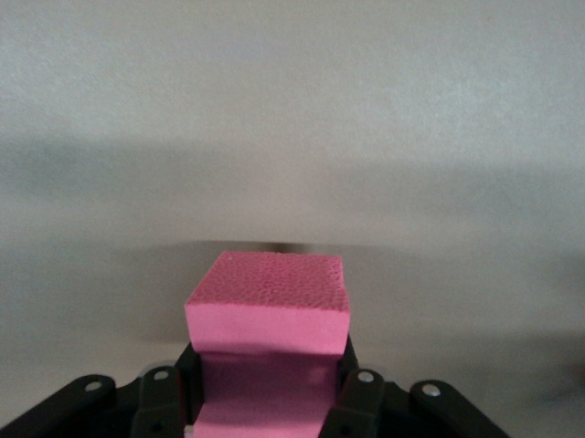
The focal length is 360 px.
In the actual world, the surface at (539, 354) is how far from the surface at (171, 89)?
About 0.288 metres

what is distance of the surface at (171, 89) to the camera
About 0.189 metres

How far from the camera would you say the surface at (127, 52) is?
About 0.184 metres

